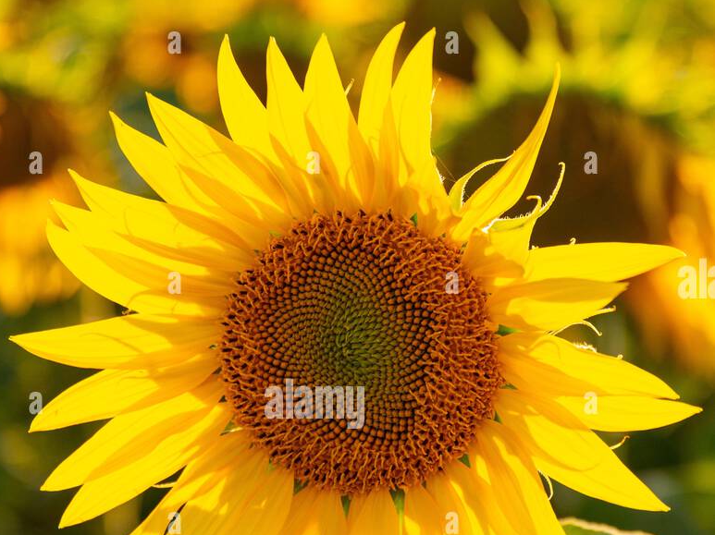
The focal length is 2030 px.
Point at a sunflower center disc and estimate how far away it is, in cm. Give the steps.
Position in the image: (361, 354)
Edge pixels: (289, 233), (430, 474)
Apparent span = sqrt((430 - 289)**2 + (474 - 233)**2) = 279 px
Real span ~ 8.4 cm
Depth = focal length * real span / apparent span = 2030 * 8.4 / 279 = 61.1 cm
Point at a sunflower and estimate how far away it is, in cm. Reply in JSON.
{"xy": [350, 322], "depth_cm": 60.7}
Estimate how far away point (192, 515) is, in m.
0.620
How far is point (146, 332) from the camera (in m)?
0.618
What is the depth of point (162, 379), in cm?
61.8
